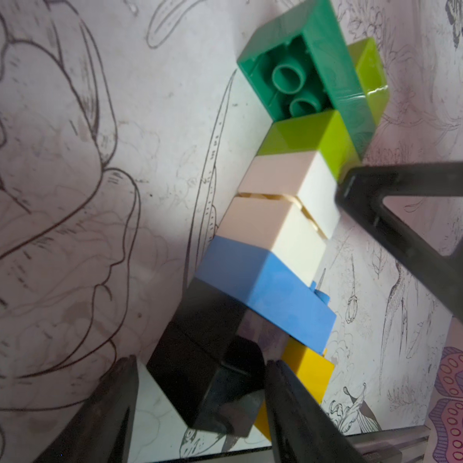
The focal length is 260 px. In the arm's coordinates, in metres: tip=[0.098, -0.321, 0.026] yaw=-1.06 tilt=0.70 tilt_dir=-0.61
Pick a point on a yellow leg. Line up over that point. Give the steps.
Yellow leg: at (308, 368)
Where the gripper would land: (202, 374)
Error right in the picture ≈ 0.042 m
Error up in the picture ≈ -0.006 m (measured in the arm's xy plane; from this camera angle, the point appears above the landing spot)
Picture right, in the arm's axes = (cos(yaw), sin(yaw)) = (cos(-1.06), sin(-1.06)) = (0.489, -0.872)
Picture up, in the arm's axes = (-sin(yaw), cos(yaw)) = (0.872, 0.489)
Move = error right × picture right + error up × picture up = 0.042 × (0.489, -0.872) + (-0.006) × (0.872, 0.489) = (0.015, -0.040) m
New position = tip + move = (0.098, -0.321) + (0.015, -0.040) = (0.113, -0.361) m
Length of the move = √(0.015² + (-0.040)²) = 0.043 m
Lined up already (within 0.02 m)? 0.043 ≥ 0.02, so no
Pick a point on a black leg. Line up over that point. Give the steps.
Black leg: at (196, 384)
Where the gripper would land: (202, 374)
Error right in the picture ≈ -0.008 m
Error up in the picture ≈ 0.004 m
Picture right, in the arm's axes = (cos(yaw), sin(yaw)) = (cos(-1.06), sin(-1.06)) = (0.489, -0.872)
Picture up, in the arm's axes = (-sin(yaw), cos(yaw)) = (0.872, 0.489)
Move = error right × picture right + error up × picture up = -0.008 × (0.489, -0.872) + 0.004 × (0.872, 0.489) = (0.000, 0.009) m
New position = tip + move = (0.098, -0.321) + (0.000, 0.009) = (0.098, -0.312) m
Length of the move = √(0.000² + 0.009²) = 0.009 m
Lined up already (within 0.02 m)? 0.009 < 0.02, so yes
